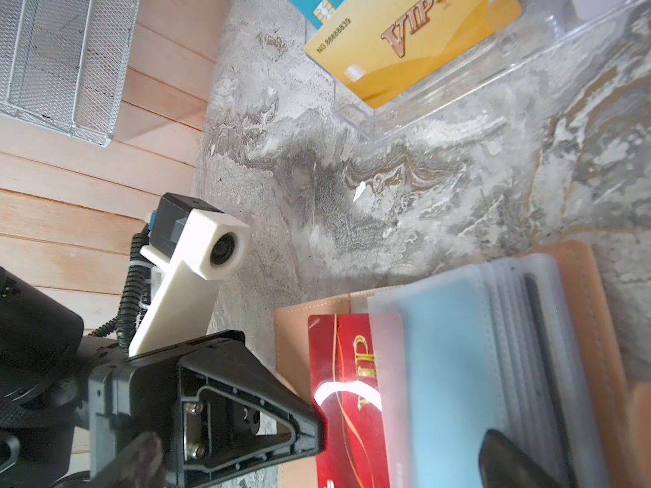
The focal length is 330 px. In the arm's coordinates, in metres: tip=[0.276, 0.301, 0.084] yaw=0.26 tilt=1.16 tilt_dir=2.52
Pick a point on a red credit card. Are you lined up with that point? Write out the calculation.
Red credit card: at (353, 461)
Going straight down, the gripper lands at: (415, 435)
Gap right in the picture ≈ -0.038 m
Gap up in the picture ≈ -0.014 m
Picture right, in the arm's axes = (cos(yaw), sin(yaw)) = (cos(0.26), sin(0.26)) = (0.966, 0.257)
Picture up, in the arm's axes = (-sin(yaw), cos(yaw)) = (-0.257, 0.966)
Move = gap right × picture right + gap up × picture up = -0.038 × (0.966, 0.257) + (-0.014) × (-0.257, 0.966) = (-0.033, -0.023) m
New position = tip + move = (0.276, 0.301) + (-0.033, -0.023) = (0.243, 0.278) m
Distance to move = √((-0.033)² + (-0.023)²) = 0.040 m
Lined up (within 0.02 m)? 0.040 ≥ 0.02, so no
